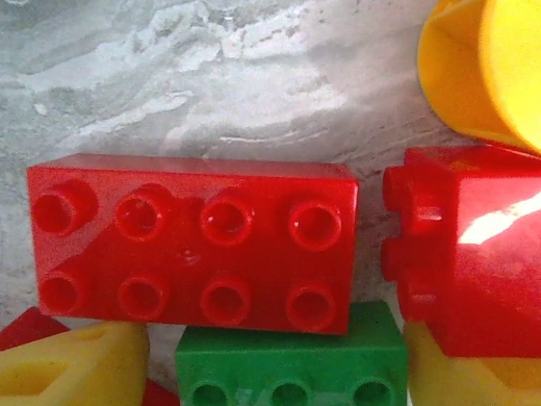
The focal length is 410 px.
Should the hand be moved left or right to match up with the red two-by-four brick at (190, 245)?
Left

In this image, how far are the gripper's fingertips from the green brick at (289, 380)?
1.7 centimeters

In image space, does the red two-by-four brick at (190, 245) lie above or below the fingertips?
Above

